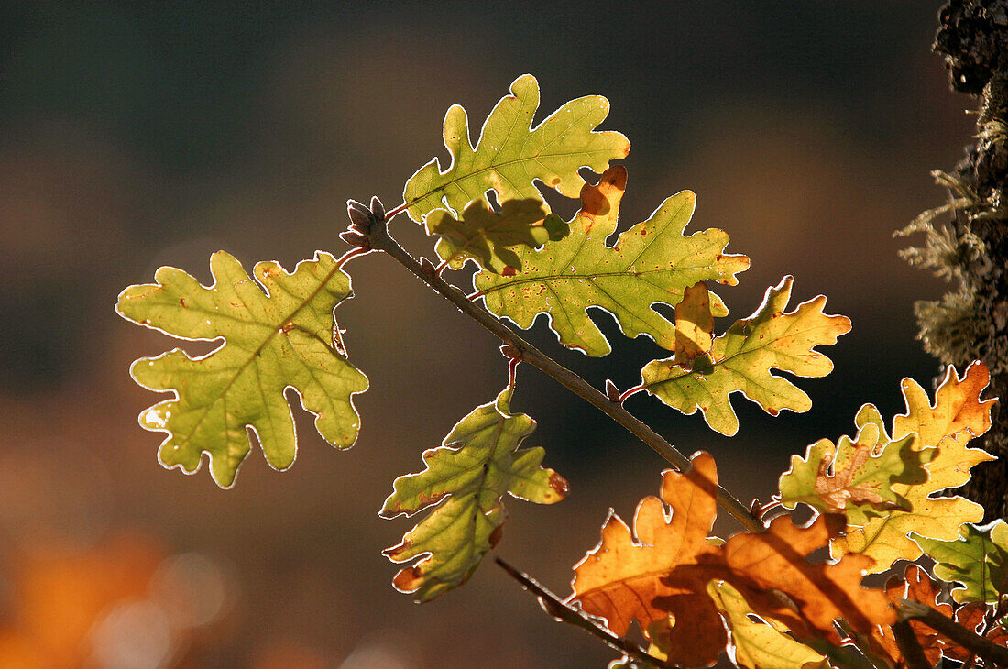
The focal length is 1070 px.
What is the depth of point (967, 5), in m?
0.399
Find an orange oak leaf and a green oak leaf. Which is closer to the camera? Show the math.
Orange oak leaf: pixel (941, 467), depth ≈ 29.2 cm
Green oak leaf: pixel (613, 270), depth ≈ 32.7 cm
Depths: 29.2 < 32.7
Answer: orange oak leaf
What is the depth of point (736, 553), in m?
0.254
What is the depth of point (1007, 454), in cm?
38.7
